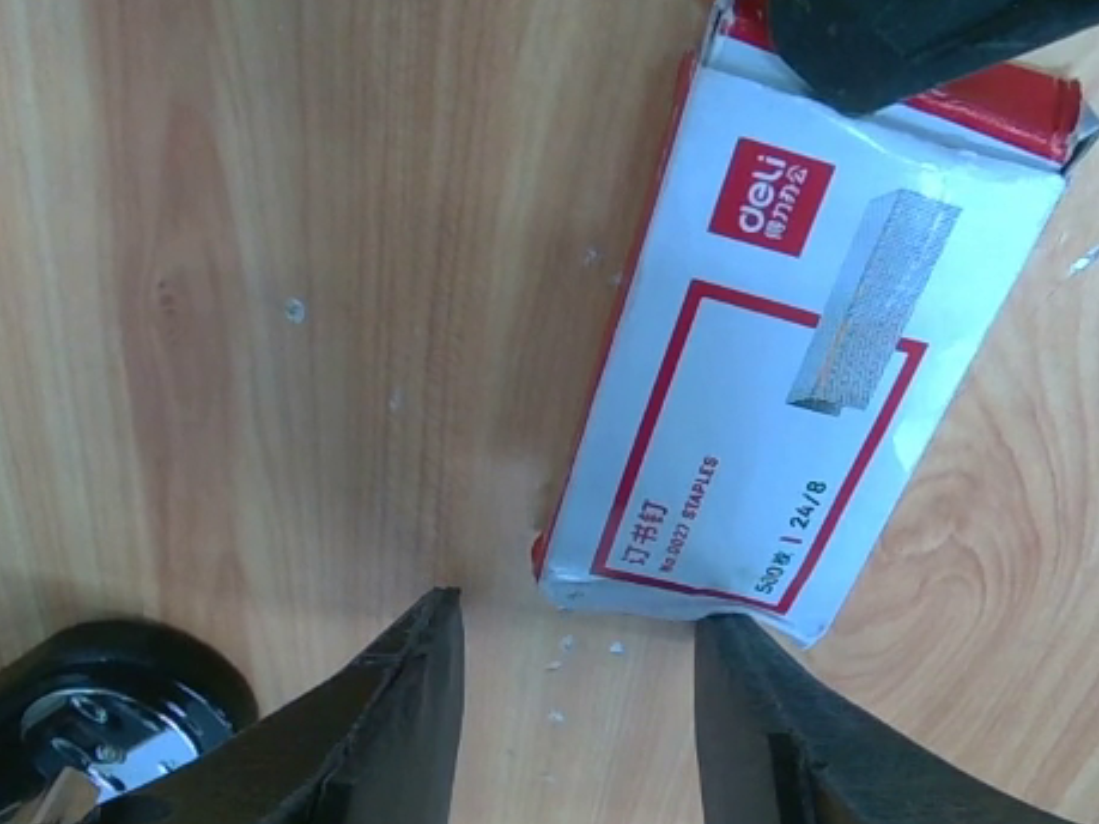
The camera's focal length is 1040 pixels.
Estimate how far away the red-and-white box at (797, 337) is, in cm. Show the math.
Actual size ≈ 3.8 cm
Edge pixels: (627, 284), (956, 388)
Size in the image = √((956 - 627)² + (388 - 284)²) = 345 px
Depth = focal length · actual size / size in the image = 1040 · 3.8 / 345 = 11.5 cm
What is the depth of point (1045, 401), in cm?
12.7
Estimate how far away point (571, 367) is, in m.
0.129
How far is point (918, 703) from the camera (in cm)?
15.8
